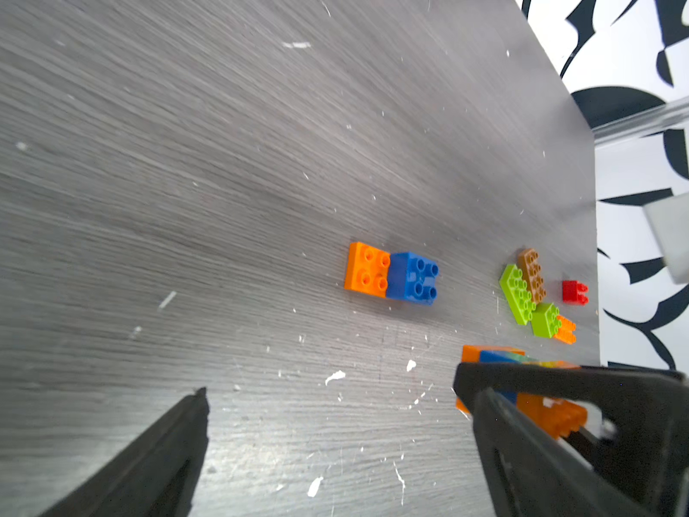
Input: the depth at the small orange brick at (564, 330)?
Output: about 0.423 meters
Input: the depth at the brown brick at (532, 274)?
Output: about 0.377 meters
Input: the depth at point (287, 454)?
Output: about 0.174 meters
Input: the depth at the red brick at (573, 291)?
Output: about 0.468 meters
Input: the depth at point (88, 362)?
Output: about 0.121 meters
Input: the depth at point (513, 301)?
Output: about 0.352 meters
